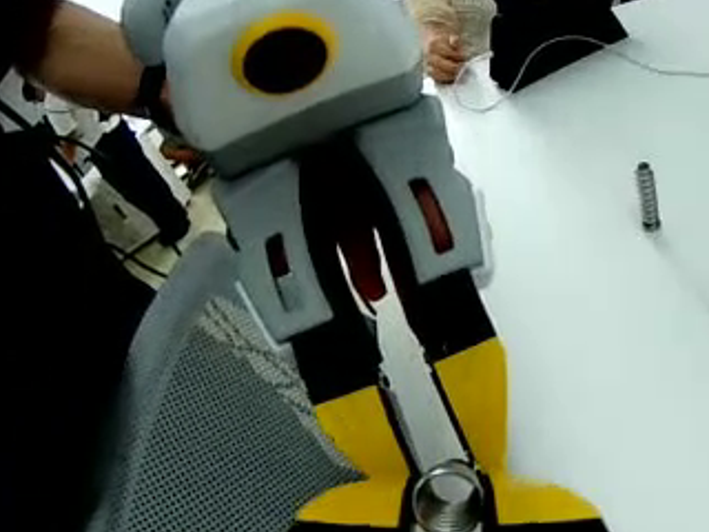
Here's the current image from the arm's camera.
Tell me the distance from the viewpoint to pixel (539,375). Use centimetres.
Approx. 27.9 cm.
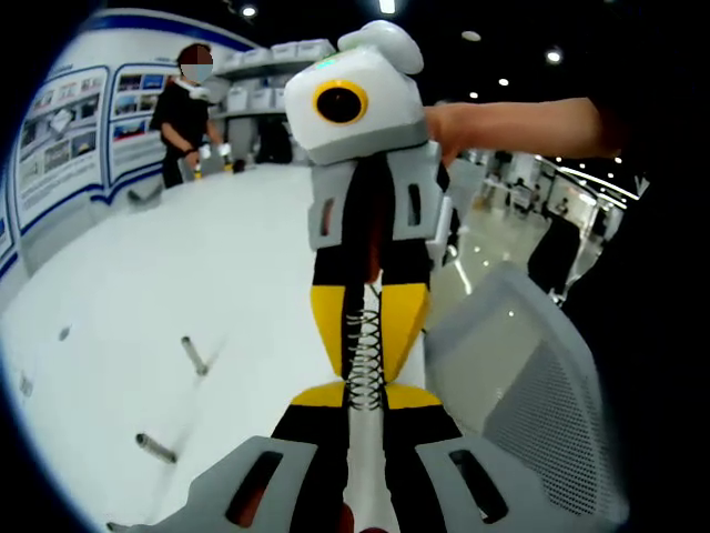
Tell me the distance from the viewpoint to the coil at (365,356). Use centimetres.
Approx. 11.2 cm.
